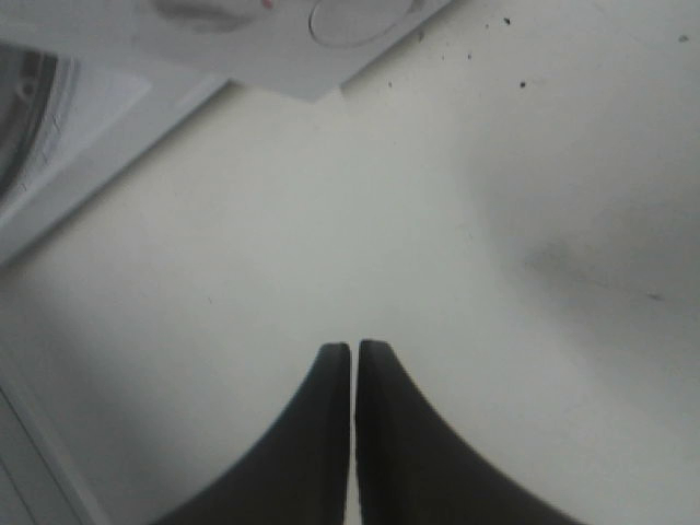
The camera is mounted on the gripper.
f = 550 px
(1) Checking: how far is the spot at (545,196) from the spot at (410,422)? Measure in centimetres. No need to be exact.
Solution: About 12 cm.
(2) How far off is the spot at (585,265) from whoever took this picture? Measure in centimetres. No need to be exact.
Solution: About 18 cm.
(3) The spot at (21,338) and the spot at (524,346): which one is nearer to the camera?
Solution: The spot at (524,346).
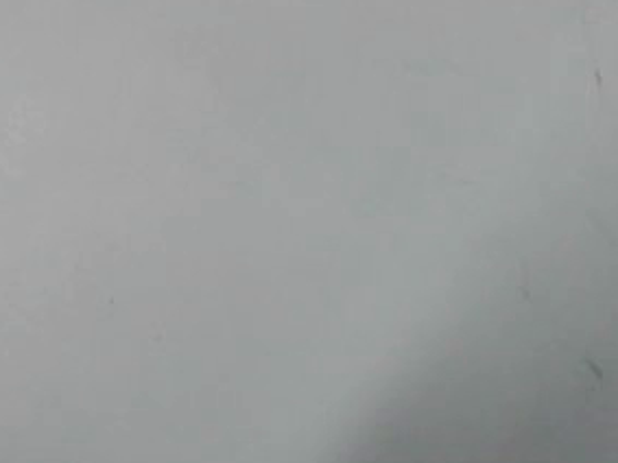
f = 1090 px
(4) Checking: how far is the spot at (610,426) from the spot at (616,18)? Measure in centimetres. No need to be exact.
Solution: About 11 cm.
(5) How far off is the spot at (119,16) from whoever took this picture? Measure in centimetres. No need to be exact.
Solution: About 29 cm.
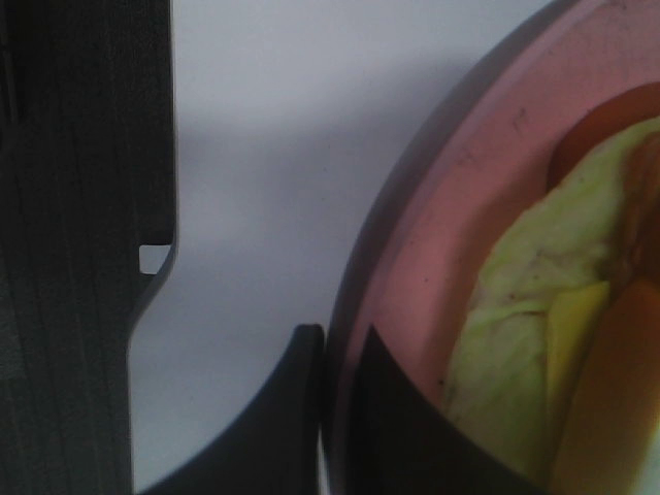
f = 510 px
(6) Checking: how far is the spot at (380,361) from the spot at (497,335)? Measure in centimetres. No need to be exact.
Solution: About 5 cm.
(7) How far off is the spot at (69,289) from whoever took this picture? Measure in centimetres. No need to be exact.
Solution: About 98 cm.
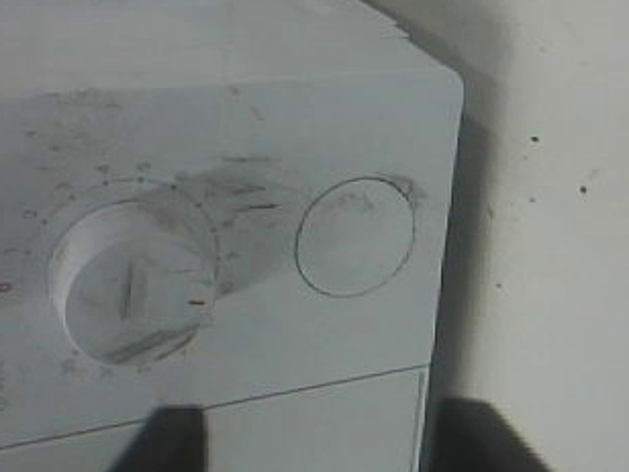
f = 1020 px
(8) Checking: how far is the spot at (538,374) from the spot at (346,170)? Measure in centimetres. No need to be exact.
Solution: About 8 cm.
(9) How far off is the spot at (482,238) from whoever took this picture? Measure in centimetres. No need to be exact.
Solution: About 30 cm.
